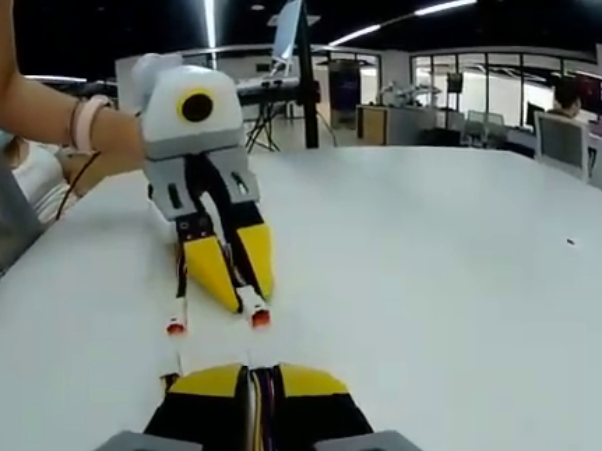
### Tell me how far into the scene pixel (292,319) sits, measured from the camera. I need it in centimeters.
Roughly 16.2 cm from the viewpoint.

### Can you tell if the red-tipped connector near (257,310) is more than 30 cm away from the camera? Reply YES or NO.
NO.

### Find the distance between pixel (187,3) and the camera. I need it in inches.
That's 131.3 in.

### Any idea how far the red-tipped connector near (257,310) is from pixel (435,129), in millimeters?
That's roughly 5174 mm.

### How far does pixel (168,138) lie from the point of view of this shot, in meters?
0.190 m.

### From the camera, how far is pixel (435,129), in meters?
It's about 4.463 m away.

